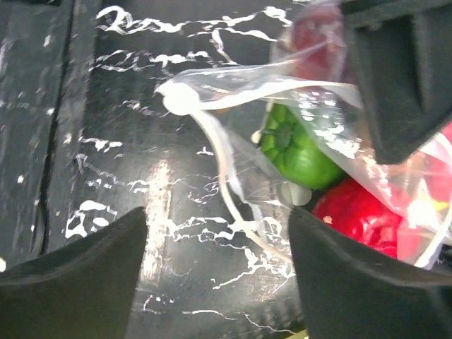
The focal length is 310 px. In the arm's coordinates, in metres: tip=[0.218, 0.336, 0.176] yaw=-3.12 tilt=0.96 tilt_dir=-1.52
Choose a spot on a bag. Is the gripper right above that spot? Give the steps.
Bag: pixel (426, 183)
Going straight down, the gripper lands at: (217, 203)
Gap right in the image ≈ 0.120 m
Gap up in the image ≈ 0.011 m
Image right, in the arm's axes = (cos(yaw), sin(yaw)) = (cos(-3.12), sin(-3.12)) = (-1.000, -0.022)
Image up, in the arm's axes = (-sin(yaw), cos(yaw)) = (0.022, -1.000)
Move = gap right × image right + gap up × image up = 0.120 × (-1.000, -0.022) + 0.011 × (0.022, -1.000) = (-0.120, -0.014) m
Target = tip + move = (0.218, 0.336) + (-0.120, -0.014) = (0.098, 0.322) m
Length of the move = √((-0.120)² + (-0.014)²) = 0.121 m
Lined up (within 0.02 m)? 0.121 ≥ 0.02, so no
